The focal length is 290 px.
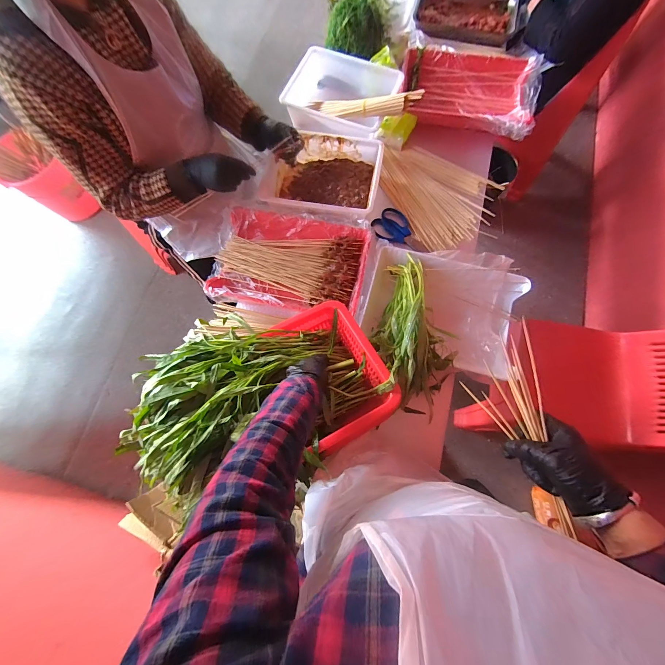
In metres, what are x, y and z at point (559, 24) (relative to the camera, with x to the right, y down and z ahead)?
(0.679, -0.920, 0.877)

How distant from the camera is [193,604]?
179mm

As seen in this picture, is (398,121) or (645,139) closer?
(398,121)

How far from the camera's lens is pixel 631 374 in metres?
0.86

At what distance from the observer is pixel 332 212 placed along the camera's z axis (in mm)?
762

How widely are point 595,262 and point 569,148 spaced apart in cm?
87.3

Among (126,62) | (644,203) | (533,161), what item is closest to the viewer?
(126,62)

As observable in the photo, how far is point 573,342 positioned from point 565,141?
4.842 feet

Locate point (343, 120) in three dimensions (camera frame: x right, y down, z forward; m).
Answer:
(0.031, -0.605, 0.839)

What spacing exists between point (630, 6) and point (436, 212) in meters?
0.84

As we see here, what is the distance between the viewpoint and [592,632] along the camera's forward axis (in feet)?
0.47

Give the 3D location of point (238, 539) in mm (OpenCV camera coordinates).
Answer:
(-73, 162, 230)

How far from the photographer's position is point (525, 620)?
0.15 meters

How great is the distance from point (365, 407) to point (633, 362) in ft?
2.80

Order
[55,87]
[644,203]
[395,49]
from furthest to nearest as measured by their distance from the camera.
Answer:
[644,203]
[395,49]
[55,87]

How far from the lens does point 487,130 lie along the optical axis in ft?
2.84

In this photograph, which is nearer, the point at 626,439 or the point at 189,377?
the point at 189,377

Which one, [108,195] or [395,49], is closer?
[108,195]

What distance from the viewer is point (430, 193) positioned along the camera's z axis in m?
0.86

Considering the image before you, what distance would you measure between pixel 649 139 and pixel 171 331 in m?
2.21

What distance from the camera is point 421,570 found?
0.16 meters

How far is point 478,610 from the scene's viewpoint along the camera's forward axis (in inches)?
5.89

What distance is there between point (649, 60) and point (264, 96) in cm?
176.2
